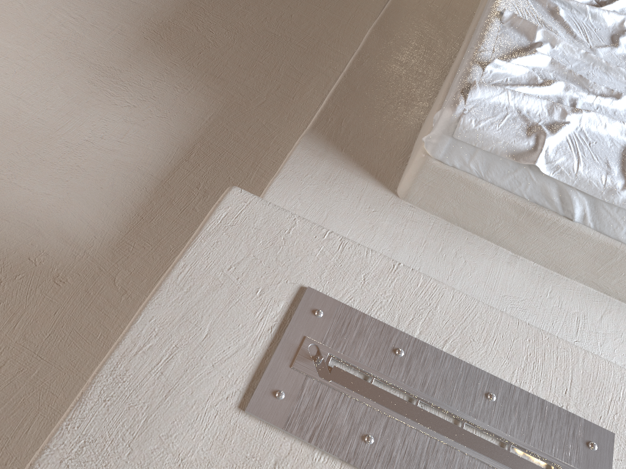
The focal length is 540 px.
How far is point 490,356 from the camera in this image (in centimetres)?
118

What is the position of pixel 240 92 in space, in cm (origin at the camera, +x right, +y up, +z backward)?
(-31, 60, -231)

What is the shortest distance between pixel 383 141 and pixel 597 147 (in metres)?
0.72

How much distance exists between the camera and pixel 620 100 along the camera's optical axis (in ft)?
5.49

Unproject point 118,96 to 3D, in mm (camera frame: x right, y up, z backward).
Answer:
(-778, 549, -2167)

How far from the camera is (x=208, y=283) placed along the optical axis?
1.15 metres

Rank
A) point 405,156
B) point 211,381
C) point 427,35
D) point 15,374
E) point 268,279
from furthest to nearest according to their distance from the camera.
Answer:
point 427,35, point 405,156, point 15,374, point 268,279, point 211,381

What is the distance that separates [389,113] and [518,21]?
0.55 meters

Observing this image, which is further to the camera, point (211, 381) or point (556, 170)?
point (556, 170)

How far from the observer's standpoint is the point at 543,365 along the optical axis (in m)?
1.19

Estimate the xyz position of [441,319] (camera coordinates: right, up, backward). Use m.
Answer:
(0.29, -0.19, -1.21)

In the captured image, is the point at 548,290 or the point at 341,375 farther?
the point at 548,290

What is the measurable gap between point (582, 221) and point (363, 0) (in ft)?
5.89

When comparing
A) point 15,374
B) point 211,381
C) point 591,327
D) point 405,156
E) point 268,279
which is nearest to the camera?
point 211,381

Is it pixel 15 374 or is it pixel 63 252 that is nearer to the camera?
pixel 15 374

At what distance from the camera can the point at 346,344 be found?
113 centimetres

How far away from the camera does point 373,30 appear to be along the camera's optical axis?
237cm

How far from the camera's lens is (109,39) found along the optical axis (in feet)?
7.67

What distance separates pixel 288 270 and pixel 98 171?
108 centimetres

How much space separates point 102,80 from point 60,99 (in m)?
0.19

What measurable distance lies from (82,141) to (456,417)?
1633 millimetres

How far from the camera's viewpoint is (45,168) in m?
1.92

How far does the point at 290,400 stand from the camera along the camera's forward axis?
40.9 inches
